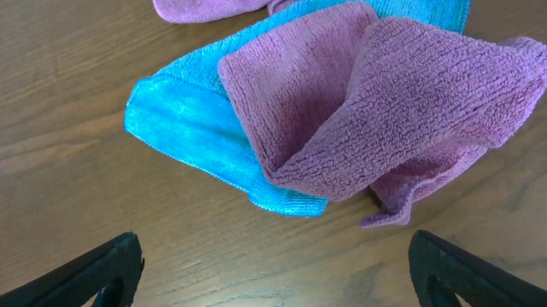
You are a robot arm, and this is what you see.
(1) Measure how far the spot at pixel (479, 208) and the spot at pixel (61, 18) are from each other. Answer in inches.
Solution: Estimated: 16.7 inches.
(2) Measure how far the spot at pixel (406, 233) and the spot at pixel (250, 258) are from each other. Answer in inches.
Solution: Estimated: 4.7 inches.
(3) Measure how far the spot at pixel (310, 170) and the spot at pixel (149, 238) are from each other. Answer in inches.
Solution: Estimated: 6.1 inches.
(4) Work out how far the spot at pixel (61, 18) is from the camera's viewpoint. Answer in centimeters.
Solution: 28.9 centimeters, roughly.
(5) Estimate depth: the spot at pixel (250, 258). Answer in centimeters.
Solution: Looks like 21.4 centimeters.
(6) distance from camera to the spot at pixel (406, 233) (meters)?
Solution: 0.203 meters or so.
